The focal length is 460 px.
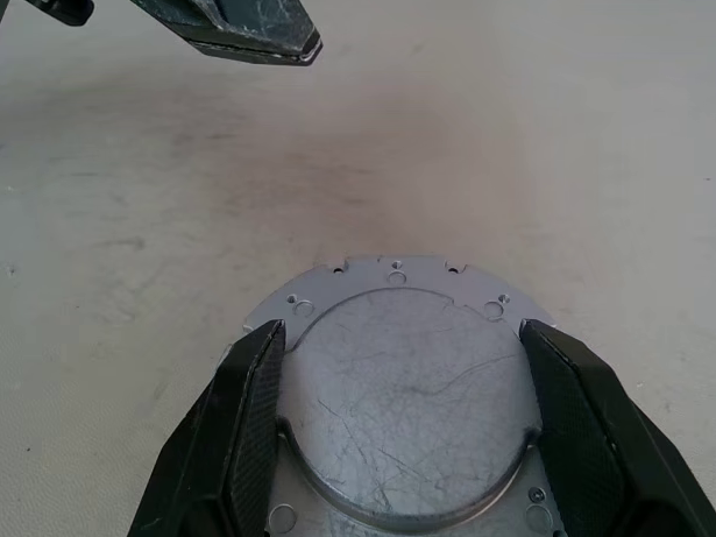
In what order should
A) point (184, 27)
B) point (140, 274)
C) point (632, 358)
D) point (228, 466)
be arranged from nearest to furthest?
point (228, 466) < point (184, 27) < point (632, 358) < point (140, 274)

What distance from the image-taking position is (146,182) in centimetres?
18.8

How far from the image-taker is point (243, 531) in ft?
0.221

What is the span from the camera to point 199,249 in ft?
0.539

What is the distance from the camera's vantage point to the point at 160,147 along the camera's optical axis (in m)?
0.201

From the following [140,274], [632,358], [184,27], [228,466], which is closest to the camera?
[228,466]

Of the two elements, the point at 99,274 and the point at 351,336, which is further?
the point at 99,274

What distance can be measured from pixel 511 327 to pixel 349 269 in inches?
1.65

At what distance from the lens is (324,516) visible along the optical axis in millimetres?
83

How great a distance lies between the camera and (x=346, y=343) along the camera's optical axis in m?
0.103

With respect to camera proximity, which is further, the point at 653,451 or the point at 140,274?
the point at 140,274

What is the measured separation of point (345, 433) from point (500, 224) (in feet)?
0.325

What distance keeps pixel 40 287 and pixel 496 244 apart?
0.158 metres

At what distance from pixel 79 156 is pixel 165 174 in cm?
4.6

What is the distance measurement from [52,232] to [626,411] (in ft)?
0.632

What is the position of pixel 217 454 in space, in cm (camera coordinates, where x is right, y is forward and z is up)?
(-2.0, 6.6, -2.7)

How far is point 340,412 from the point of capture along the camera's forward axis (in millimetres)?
93

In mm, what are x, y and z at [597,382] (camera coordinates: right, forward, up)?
(41, 77, -19)

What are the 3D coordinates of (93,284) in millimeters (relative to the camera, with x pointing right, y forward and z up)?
(-91, 157, -6)

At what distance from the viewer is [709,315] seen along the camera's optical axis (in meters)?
0.132

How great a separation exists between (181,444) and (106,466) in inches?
2.48

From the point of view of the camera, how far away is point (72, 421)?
12.3cm

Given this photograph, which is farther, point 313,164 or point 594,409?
point 313,164
